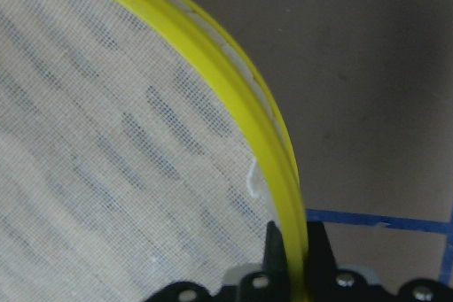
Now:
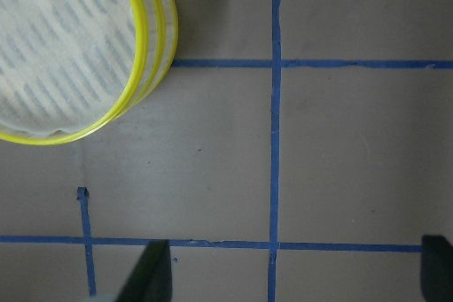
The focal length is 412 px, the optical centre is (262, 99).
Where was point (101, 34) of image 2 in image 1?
out of view
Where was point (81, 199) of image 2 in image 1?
out of view
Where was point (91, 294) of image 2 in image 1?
out of view
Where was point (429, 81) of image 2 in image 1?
[381, 244]
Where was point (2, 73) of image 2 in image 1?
out of view
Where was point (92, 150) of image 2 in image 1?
out of view
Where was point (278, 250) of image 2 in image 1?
out of view
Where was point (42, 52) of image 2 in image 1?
out of view
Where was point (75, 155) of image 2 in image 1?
out of view
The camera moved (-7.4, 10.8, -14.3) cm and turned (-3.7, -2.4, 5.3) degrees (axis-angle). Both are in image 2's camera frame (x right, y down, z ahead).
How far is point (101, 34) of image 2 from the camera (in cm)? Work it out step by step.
In image 1: out of view, so can't triangulate
Depth: about 39.7 cm
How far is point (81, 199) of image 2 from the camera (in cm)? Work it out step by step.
In image 1: out of view, so can't triangulate
Depth: about 53.1 cm
